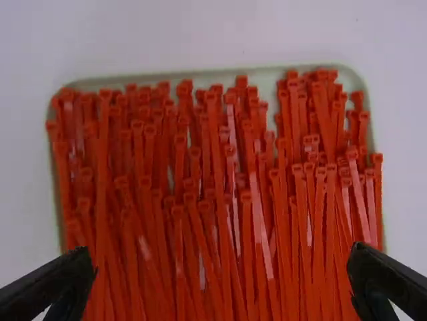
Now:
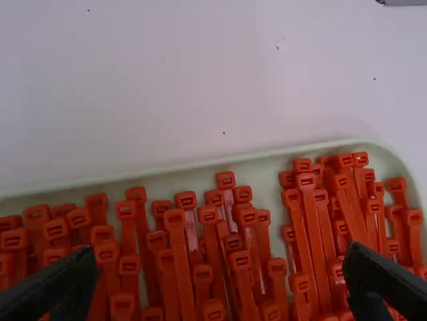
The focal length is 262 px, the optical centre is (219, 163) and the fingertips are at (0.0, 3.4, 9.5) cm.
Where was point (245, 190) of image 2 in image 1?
[253, 88]
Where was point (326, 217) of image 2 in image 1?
[304, 109]
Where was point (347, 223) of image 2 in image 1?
[317, 114]
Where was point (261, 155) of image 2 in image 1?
[265, 66]
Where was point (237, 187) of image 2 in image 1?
[248, 86]
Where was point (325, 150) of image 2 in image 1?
[310, 67]
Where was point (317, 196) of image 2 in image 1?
[299, 95]
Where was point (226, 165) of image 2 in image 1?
[243, 71]
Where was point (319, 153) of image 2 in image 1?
[305, 69]
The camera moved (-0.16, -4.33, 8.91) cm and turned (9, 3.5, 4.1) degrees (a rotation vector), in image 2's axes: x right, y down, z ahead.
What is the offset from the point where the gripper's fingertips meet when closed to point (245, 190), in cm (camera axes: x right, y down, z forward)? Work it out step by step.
In image 1: (253, 88)
Lens distortion: small
Corrected for the turn = (253, 88) rotated by (-9, -3.5, -4.1) degrees = (232, 130)
Shift in y = 130 − 190 = -60 px
Pixels from centre = 130 − 163 = -33 px
Depth = (focal length × move down − pixels from centre × move ahead) / shift = (262 × (-4.33) − (-33) × 8.91) / (-60) = (-1134.46 − (-294.03)) / (-60) = -840.43 / (-60) = 14.0 cm
Right of the camera = (x − centre x) × depth / focal length = (245 − 219) × 14.0 / 262 = 1.4 cm
Down from the camera = (y − centre y) × depth / focal length = (190 − 163) × 14.0 / 262 = 1.4 cm
From the fingertips = (right, down, depth) − fingertips = (1.4, 1.4, 14.0) − (0.0, 3.4, 9.5) = (1.4, -2.0, 4.5) cm
Is that point where the fingertips would close? no
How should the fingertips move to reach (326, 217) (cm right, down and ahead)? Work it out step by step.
In image 1: (304, 109)
Lens distortion: small
Corrected for the turn = (304, 109) rotated by (-9, -3.5, -4.1) degrees = (283, 146)
Shift in y = 146 − 217 = -71 px
Pixels from centre = 146 − 163 = -17 px
Depth = (focal length × move down − pixels from centre × move ahead) / shift = (262 × (-4.33) − (-17) × 8.91) / (-71) = (-1134.46 − (-151.47)) / (-71) = -982.99 / (-71) = 13.8 cm
Right of the camera = (x − centre x) × depth / focal length = (326 − 219) × 13.8 / 262 = 5.6 cm
Down from the camera = (y − centre y) × depth / focal length = (217 − 163) × 13.8 / 262 = 2.8 cm
From the fingertips = (right, down, depth) − fingertips = (5.6, 2.8, 13.8) − (0.0, 3.4, 9.5) = (5.6, -0.6, 4.3) cm
Is that point where the fingertips would close? no
